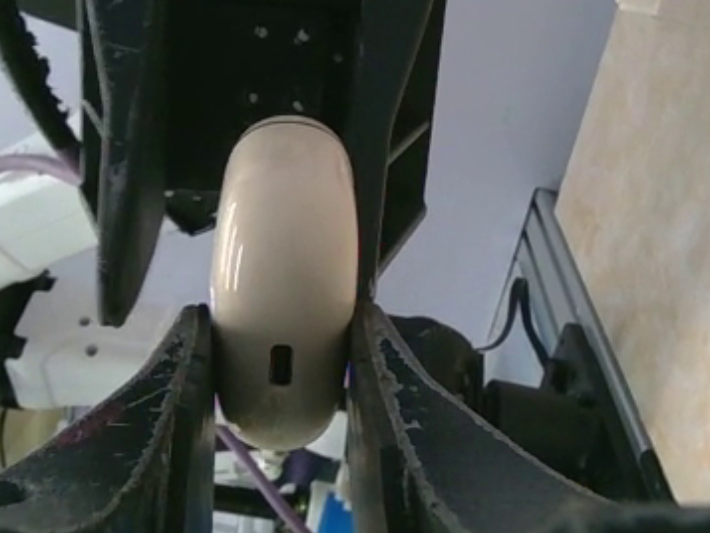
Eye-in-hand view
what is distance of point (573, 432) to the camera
19.8in or so.
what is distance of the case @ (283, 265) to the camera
4.9in or so.
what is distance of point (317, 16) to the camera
8.2in or so.
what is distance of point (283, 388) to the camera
5.1in or so.
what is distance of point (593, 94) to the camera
26.3in or so.
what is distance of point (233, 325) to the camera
5.0in or so.
